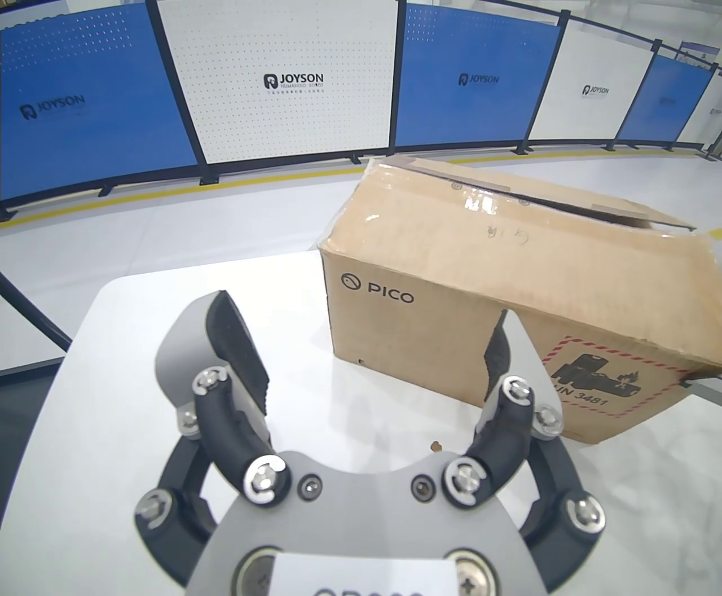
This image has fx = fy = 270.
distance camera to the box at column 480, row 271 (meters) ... 0.200
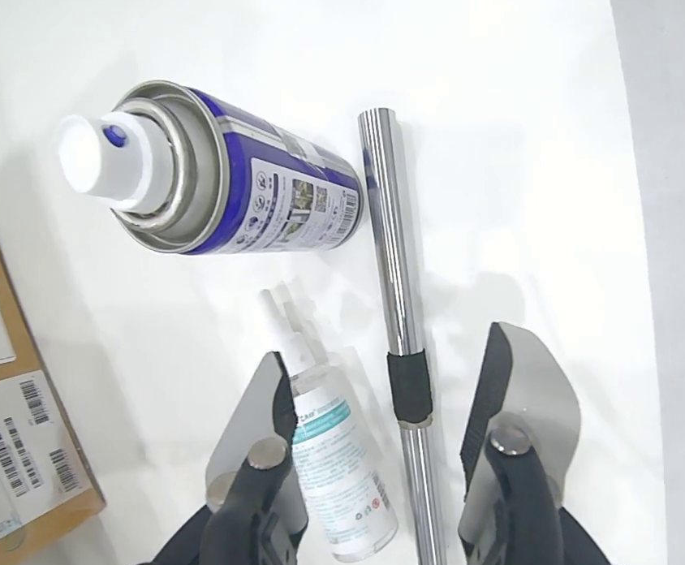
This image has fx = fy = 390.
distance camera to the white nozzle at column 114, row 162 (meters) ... 0.095
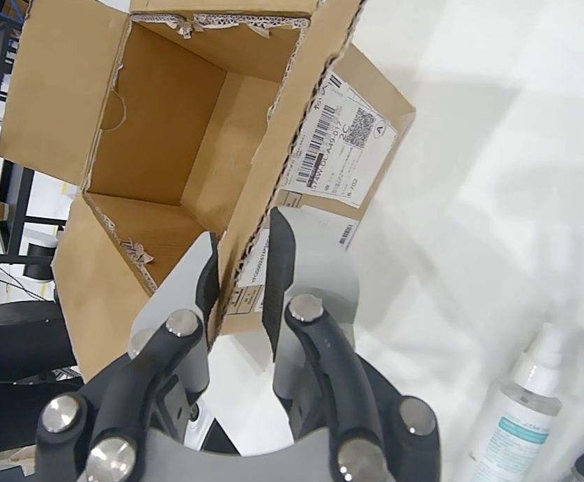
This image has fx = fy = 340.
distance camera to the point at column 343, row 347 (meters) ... 0.079
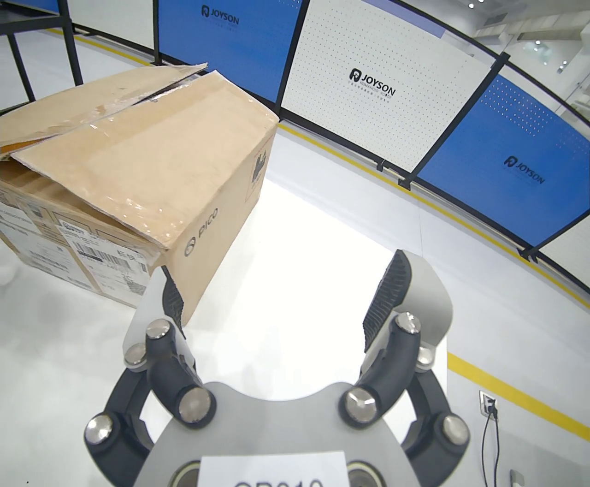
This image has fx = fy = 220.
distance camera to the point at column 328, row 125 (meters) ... 2.223
